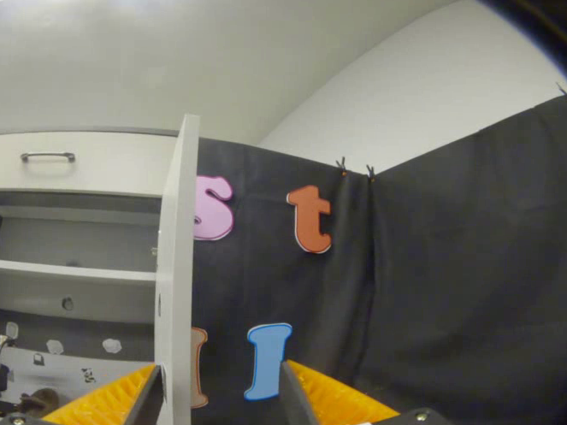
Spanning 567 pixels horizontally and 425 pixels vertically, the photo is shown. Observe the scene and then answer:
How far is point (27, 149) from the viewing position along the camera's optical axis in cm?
33.5

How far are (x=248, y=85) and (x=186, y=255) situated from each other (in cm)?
182.1

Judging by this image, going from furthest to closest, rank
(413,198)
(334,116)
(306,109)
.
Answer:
(306,109)
(334,116)
(413,198)

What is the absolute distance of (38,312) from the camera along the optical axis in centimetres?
44.0

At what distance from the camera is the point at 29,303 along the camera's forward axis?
0.437m

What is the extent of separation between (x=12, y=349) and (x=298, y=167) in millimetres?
1172

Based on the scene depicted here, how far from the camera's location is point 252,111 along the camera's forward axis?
195.9cm

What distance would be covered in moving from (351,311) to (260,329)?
348mm

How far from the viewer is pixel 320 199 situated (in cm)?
101.4

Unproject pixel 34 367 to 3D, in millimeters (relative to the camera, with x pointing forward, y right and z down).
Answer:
(368, -613, 433)

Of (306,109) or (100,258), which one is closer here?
(100,258)

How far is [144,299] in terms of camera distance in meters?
0.605

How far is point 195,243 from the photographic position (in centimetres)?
72.9

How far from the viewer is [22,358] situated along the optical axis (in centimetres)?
35.9

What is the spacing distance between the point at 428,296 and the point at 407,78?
1.159 meters

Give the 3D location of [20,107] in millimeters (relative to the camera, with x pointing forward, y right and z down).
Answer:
(1128, -1715, -980)

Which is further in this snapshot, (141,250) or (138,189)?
(141,250)

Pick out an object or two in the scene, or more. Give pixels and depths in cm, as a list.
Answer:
- handle (49, 156): 35.4 cm
- white shelf (45, 268): 30.6 cm
